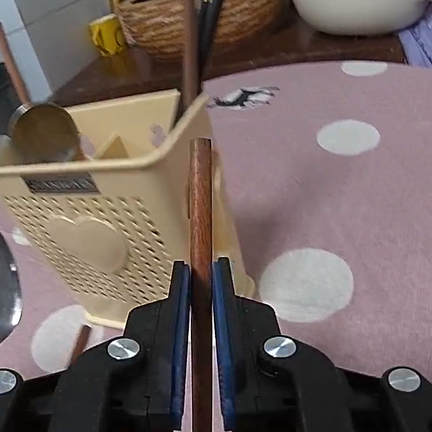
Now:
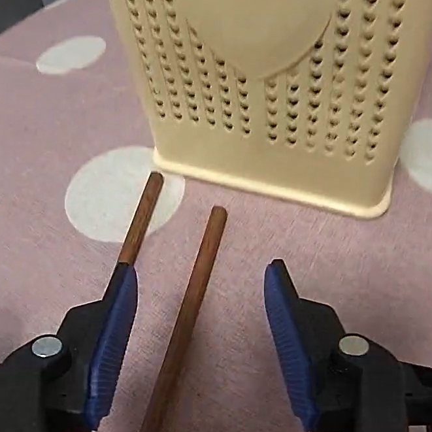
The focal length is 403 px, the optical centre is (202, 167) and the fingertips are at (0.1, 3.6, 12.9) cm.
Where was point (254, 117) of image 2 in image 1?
[122, 292]
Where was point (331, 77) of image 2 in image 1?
[147, 270]
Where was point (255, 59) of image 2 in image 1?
[103, 263]
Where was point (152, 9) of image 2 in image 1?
[42, 237]
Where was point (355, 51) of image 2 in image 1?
[150, 256]
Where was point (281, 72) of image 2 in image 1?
[120, 269]
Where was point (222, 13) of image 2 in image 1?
[76, 242]
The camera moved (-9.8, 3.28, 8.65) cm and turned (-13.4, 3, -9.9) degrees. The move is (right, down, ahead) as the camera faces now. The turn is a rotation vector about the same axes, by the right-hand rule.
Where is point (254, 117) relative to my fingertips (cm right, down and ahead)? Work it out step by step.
Match in image 1: (122, 292)
Lens distortion: small
With the camera's turn undone = (122, 292) rotated by (13.4, -3, 9.9) degrees = (92, 179)
Shift in x = 92 − 254 = -162 px
Pixels from centre = 92 − 202 = -110 px
Depth = (focal length × move right − pixels from centre × move ahead) / shift = (403 × (-9.8) − (-110) × 8.65) / (-162) = (-3949.4 − (-951.5)) / (-162) = -2997.9 / (-162) = 18.5 cm
Right of the camera = (x − centre x) × depth / focal length = (254 − 202) × 18.5 / 403 = 2.4 cm
Down from the camera = (y − centre y) × depth / focal length = (117 − 167) × 18.5 / 403 = -2.3 cm
From the fingertips = (right, down, depth) − fingertips = (2.4, -2.3, 18.5) − (0.1, 3.6, 12.9) = (2.3, -5.9, 5.6) cm
Is that point where the fingertips would close? no
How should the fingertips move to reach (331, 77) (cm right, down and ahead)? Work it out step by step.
Match in image 1: (147, 270)
Lens distortion: small
With the camera's turn undone = (147, 270) rotated by (13.4, -3, 9.9) degrees = (119, 162)
Shift in x = 119 − 331 = -212 px
Pixels from centre = 119 − 202 = -83 px
Depth = (focal length × move right − pixels from centre × move ahead) / shift = (403 × (-9.8) − (-83) × 8.65) / (-212) = (-3949.4 − (-717.95)) / (-212) = -3231.45 / (-212) = 15.2 cm
Right of the camera ≈ 5.1 cm
Down from the camera ≈ -3.6 cm
From the fingertips = (right, down, depth) − fingertips = (5.1, -3.6, 15.2) − (0.1, 3.6, 12.9) = (5.0, -7.2, 2.3) cm
Is that point where the fingertips would close? no
